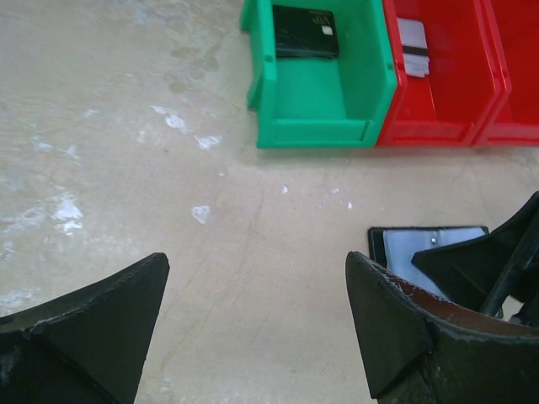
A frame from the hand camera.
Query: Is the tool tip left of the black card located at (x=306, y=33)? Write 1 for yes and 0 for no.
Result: 1
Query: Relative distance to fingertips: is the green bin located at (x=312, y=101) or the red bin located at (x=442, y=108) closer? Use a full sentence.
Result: Looking at the green bin located at (x=312, y=101) and the red bin located at (x=442, y=108), the one closer to the robot's fingers is the green bin.
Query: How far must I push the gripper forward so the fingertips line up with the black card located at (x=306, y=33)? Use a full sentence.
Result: To be level with the black card located at (x=306, y=33), the gripper must still advance 11.7 inches.
